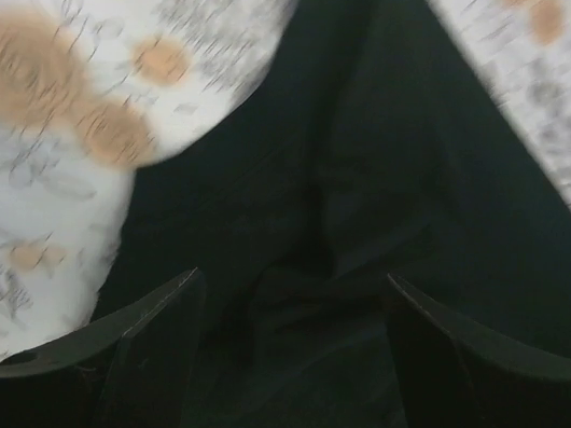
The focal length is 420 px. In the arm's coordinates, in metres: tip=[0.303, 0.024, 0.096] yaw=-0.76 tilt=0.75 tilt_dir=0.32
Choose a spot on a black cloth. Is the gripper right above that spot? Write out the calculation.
Black cloth: at (370, 163)
Where the gripper would land: (232, 236)
Error right in the image ≈ 0.073 m
Error up in the image ≈ 0.035 m
Image right, in the arm's axes = (cos(yaw), sin(yaw)) = (cos(-0.76), sin(-0.76)) = (0.725, -0.689)
Image up, in the arm's axes = (-sin(yaw), cos(yaw)) = (0.689, 0.725)
Move = error right × image right + error up × image up = 0.073 × (0.725, -0.689) + 0.035 × (0.689, 0.725) = (0.077, -0.025) m
New position = tip + move = (0.303, 0.024) + (0.077, -0.025) = (0.380, -0.001) m
Length of the move = √(0.077² + (-0.025)²) = 0.081 m
Lined up (within 0.02 m)? 0.081 ≥ 0.02, so no
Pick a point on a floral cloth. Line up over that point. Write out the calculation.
Floral cloth: at (94, 71)
Where the gripper would land: (232, 236)
Error right in the image ≈ -0.057 m
Error up in the image ≈ 0.076 m
Image right, in the arm's axes = (cos(yaw), sin(yaw)) = (cos(-0.76), sin(-0.76)) = (0.725, -0.689)
Image up, in the arm's axes = (-sin(yaw), cos(yaw)) = (0.689, 0.725)
Move = error right × image right + error up × image up = -0.057 × (0.725, -0.689) + 0.076 × (0.689, 0.725) = (0.011, 0.094) m
New position = tip + move = (0.303, 0.024) + (0.011, 0.094) = (0.314, 0.118) m
Length of the move = √(0.011² + 0.094²) = 0.095 m
Already lined up (within 0.02 m)? 0.095 ≥ 0.02, so no
